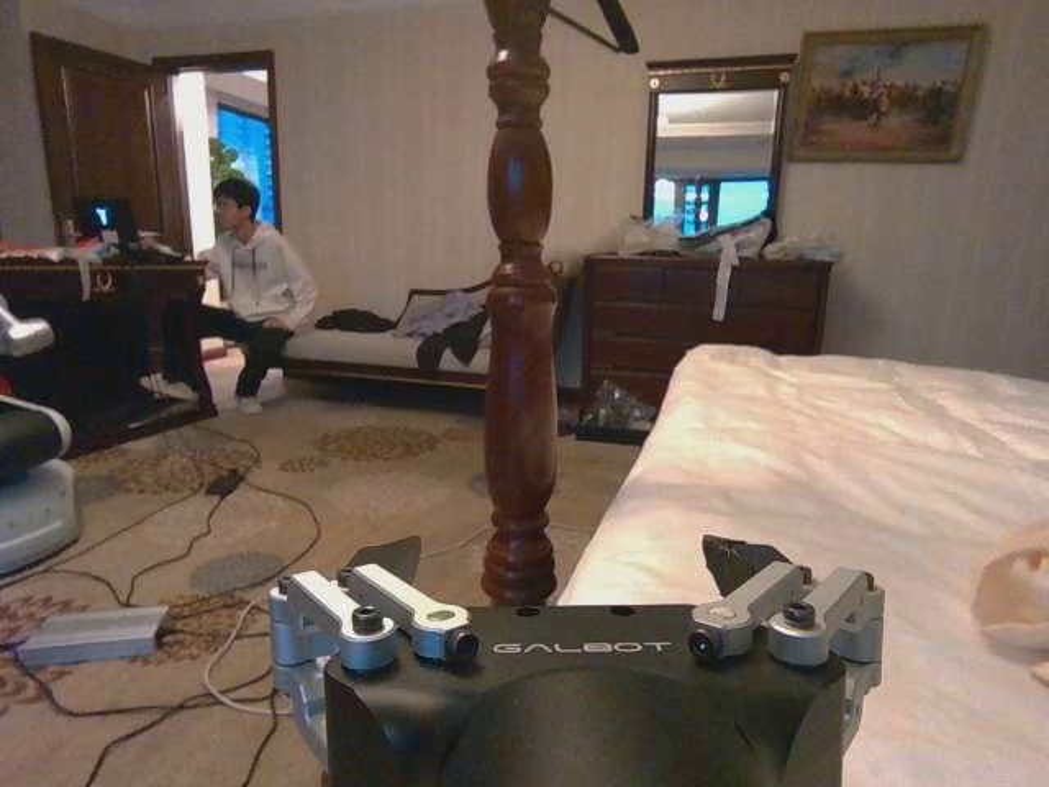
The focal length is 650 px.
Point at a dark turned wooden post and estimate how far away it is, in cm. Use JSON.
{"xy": [522, 392], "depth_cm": 81.1}
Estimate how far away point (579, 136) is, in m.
3.673
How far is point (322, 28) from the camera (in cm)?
395.9
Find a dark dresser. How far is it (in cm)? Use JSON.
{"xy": [646, 304], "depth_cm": 327.2}
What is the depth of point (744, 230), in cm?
316.0
